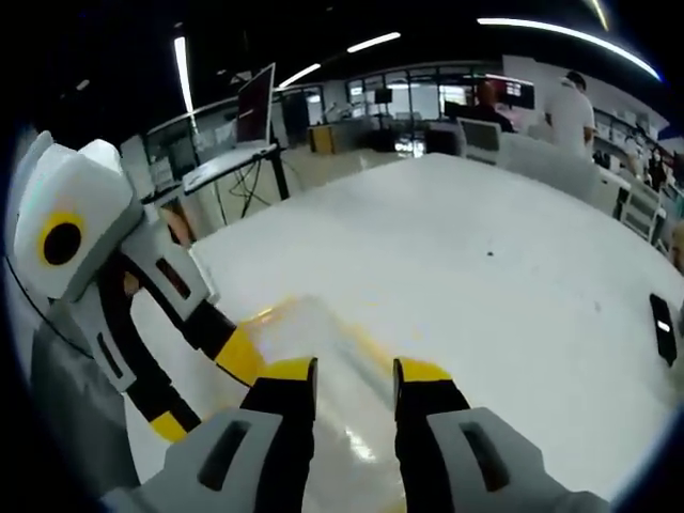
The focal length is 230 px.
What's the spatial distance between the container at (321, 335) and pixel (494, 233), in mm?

334 mm or so.

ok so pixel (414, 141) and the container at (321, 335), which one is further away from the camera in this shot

Pixel (414, 141) is the more distant one.

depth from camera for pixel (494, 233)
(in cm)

The camera is 34.6 cm from pixel (494, 233).

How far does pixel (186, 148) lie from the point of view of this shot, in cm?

The camera is 346.6 cm from pixel (186, 148).

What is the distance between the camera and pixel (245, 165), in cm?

The depth is 49.8 cm.

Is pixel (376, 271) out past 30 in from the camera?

No

